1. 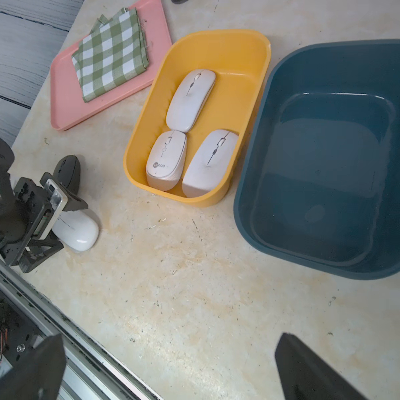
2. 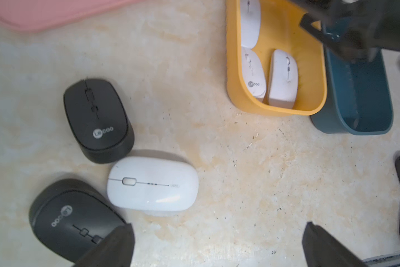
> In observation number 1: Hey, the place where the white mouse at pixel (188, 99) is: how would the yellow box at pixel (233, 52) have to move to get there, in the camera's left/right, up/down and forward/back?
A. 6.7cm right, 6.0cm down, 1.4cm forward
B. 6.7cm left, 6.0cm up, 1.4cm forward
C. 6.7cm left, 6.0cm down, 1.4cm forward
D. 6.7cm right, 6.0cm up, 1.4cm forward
C. 6.7cm left, 6.0cm down, 1.4cm forward
